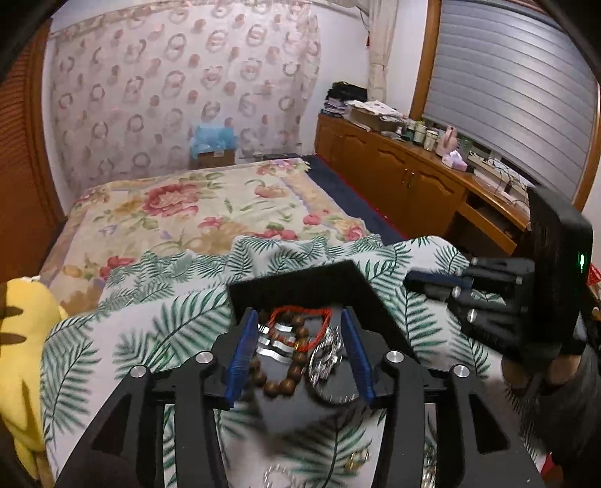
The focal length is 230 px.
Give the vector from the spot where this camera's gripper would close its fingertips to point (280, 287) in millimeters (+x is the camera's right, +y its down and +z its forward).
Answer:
(-18, -5, 82)

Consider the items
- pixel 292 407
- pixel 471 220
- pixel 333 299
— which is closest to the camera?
pixel 292 407

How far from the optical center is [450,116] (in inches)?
48.68

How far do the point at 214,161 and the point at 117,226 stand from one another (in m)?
1.014

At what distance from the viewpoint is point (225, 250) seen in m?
0.682

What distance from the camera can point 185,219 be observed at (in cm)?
79.5

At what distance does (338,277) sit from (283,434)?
16.1 cm

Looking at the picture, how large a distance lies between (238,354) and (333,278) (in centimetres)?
15.9

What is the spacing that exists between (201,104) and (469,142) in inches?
78.12

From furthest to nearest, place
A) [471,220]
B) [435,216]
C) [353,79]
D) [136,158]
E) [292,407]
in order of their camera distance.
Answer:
[353,79] → [136,158] → [435,216] → [471,220] → [292,407]

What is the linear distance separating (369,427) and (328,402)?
1.82 inches

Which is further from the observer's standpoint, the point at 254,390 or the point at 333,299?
the point at 333,299

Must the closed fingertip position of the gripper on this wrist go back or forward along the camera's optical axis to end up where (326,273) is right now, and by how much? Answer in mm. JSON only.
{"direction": "forward", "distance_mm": 94}

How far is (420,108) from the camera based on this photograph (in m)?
1.425

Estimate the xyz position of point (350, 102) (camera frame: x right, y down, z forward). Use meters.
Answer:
(0.397, -1.225, 1.523)

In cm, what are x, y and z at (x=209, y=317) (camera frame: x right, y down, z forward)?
(-9.4, 6.3, 22.0)

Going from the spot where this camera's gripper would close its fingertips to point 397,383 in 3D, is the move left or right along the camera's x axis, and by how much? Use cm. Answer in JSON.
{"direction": "right", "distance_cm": 3.3}

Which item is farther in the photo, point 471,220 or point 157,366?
point 471,220

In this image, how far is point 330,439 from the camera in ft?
0.487

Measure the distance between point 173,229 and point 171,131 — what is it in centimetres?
123.7

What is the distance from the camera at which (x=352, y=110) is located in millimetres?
1538

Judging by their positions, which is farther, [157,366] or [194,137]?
[194,137]

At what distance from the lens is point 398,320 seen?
0.816 ft

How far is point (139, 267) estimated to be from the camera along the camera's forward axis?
55.1cm

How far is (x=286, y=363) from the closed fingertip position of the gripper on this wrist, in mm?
89

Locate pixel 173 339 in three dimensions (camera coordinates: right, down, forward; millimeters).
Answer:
(-126, 83, 195)

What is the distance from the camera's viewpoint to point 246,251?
600 mm
